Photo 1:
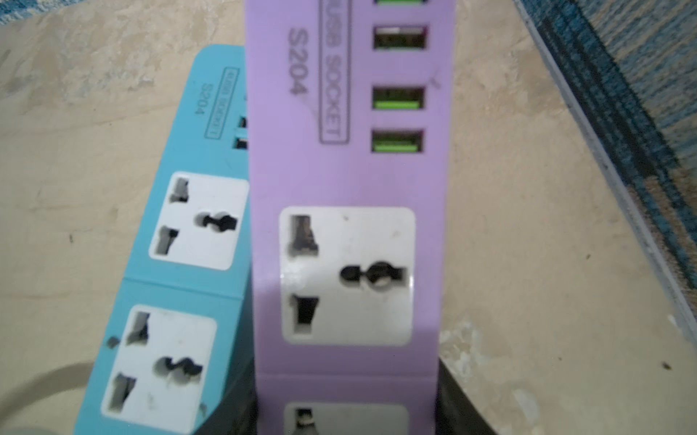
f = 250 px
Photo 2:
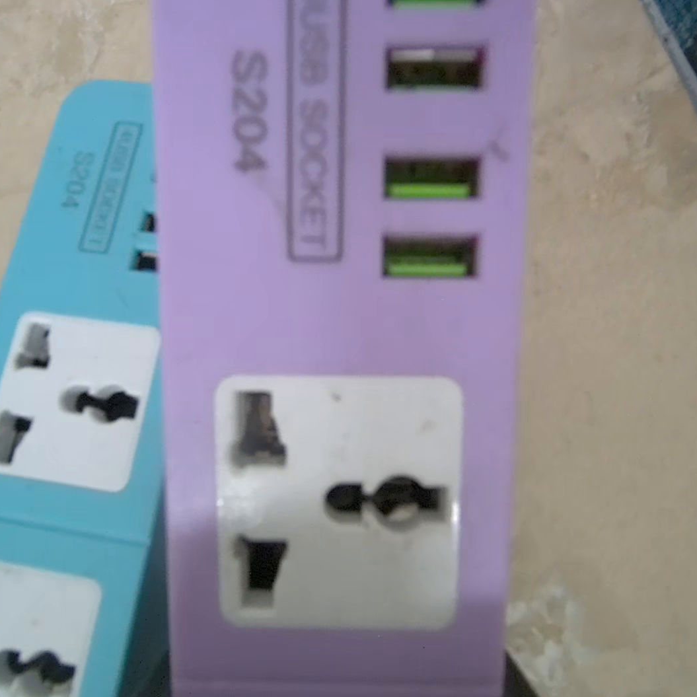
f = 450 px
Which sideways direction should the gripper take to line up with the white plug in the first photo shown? left
